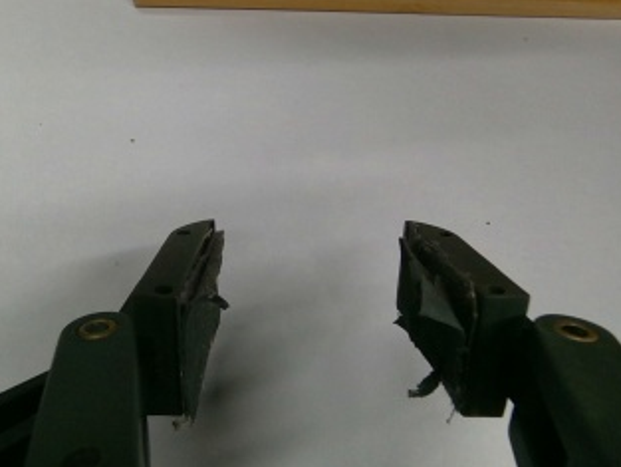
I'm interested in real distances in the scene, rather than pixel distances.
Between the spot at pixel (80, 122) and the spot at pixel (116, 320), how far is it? 10.2 cm
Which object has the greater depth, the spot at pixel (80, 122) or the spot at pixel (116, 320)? the spot at pixel (80, 122)
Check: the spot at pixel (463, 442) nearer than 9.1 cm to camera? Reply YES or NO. NO
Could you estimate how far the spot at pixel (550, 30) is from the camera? 27.4 cm
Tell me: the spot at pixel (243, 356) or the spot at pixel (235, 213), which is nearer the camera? the spot at pixel (243, 356)
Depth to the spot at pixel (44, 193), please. 12.6 cm
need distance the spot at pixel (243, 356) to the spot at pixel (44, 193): 7.9 cm
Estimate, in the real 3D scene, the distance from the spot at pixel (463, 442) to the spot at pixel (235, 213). 10.0 cm
